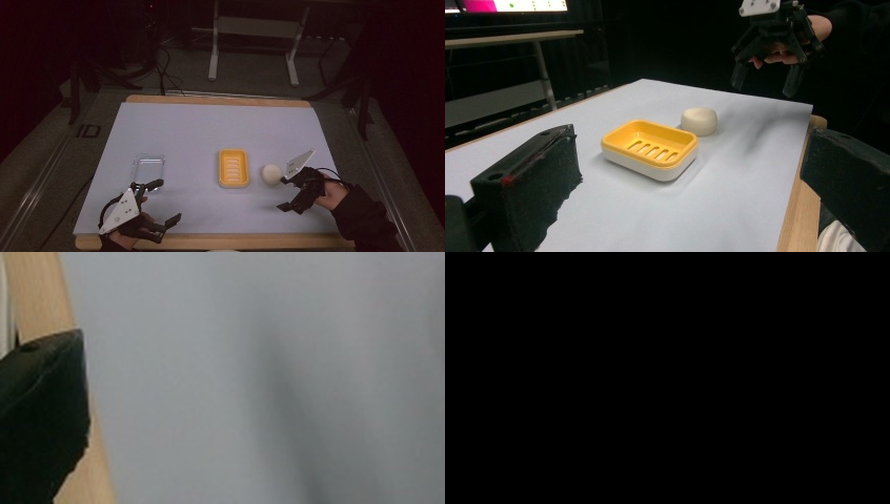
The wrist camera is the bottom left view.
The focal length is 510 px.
For my depth test, please say which of the surface at [43, 374] and the surface at [192, 274] is the farther object.
The surface at [192, 274].

I'd like the distance from the camera to the surface at [136, 484]. (Unit: m)
0.196 metres.

What's the camera's distance to the surface at [222, 360] in m?
0.196 metres.

What's the distance to the surface at [105, 335] from the camera position in m?
0.205 metres.

Say whether the surface at [299, 386] is located less than 0.31 metres from the camera that shot this. Write 1 for yes and 0 for no.
1

I'd like to know the distance between the surface at [108, 363] and the surface at [222, 360]. (Unit: m)
0.046 metres.

